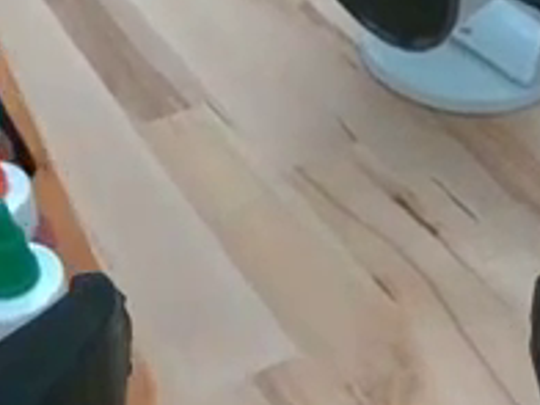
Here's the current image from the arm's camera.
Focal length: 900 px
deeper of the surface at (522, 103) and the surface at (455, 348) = the surface at (522, 103)
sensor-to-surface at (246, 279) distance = 14.0 inches
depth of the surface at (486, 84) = 17.2 inches
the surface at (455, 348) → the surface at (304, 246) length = 2.9 inches
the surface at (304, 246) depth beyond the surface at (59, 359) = 11.3 inches
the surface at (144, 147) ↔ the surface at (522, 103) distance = 7.2 inches
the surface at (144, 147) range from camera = 16.2 inches
